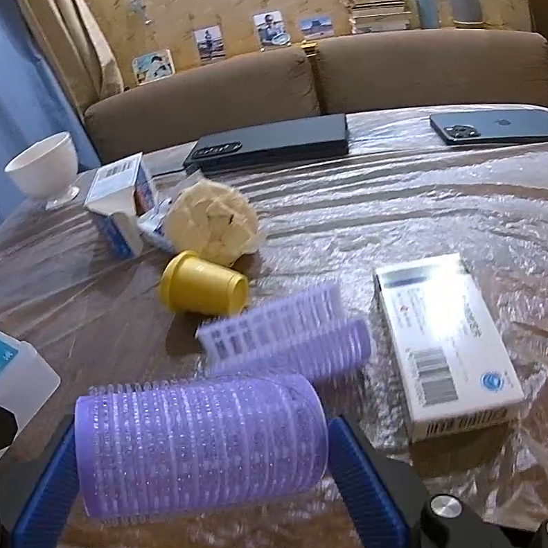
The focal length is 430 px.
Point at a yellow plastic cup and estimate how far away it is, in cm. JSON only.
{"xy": [195, 286], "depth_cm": 23.4}
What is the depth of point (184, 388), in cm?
12.6
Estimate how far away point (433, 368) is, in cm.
15.9
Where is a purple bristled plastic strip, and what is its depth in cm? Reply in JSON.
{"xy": [217, 442], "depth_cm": 11.1}
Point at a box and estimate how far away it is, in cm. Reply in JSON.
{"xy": [460, 379], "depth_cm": 15.0}
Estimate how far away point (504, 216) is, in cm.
22.7
